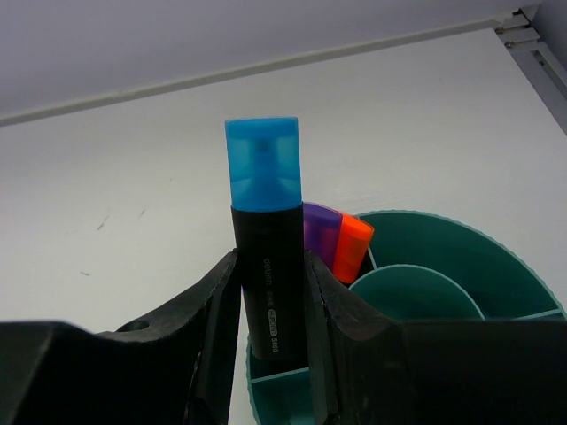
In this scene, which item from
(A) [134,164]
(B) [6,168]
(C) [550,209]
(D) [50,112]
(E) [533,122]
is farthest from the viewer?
(D) [50,112]

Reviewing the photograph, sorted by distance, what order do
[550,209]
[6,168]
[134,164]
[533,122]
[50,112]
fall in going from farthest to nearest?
[50,112], [6,168], [134,164], [533,122], [550,209]

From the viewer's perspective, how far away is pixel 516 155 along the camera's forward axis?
0.311 meters

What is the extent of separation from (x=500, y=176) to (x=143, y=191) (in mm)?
340

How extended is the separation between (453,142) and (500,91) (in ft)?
0.283

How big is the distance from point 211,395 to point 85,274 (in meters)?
0.296

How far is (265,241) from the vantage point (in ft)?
0.430

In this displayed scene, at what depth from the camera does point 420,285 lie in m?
0.162

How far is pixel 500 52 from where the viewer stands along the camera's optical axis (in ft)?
1.254

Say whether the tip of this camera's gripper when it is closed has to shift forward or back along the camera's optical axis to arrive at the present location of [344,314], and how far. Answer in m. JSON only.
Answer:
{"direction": "back", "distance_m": 0.068}

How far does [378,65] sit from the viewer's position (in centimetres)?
40.5

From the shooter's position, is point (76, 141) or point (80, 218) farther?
point (76, 141)

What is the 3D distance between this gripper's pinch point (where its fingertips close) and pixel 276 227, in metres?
0.024

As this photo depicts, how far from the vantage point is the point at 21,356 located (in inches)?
1.26

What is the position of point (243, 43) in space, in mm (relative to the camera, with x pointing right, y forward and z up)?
(-54, 447, 220)

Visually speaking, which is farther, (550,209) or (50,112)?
(50,112)

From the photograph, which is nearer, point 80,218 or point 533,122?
point 533,122

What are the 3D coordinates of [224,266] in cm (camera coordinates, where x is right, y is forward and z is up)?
(-2.1, 12.3, -1.8)

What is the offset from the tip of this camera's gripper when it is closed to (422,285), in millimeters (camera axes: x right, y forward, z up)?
(69, 13, -14)

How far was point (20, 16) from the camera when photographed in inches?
15.90

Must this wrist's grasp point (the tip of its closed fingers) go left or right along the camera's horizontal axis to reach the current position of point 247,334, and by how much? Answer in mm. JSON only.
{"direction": "left", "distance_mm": 24}

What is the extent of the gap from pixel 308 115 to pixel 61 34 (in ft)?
1.058

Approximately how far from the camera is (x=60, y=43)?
0.432m

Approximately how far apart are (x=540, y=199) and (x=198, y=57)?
1.368 ft

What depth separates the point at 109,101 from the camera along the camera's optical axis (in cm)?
47.0

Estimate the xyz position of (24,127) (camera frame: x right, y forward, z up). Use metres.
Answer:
(-0.349, 0.463, 0.118)

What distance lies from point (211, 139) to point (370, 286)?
0.280 meters
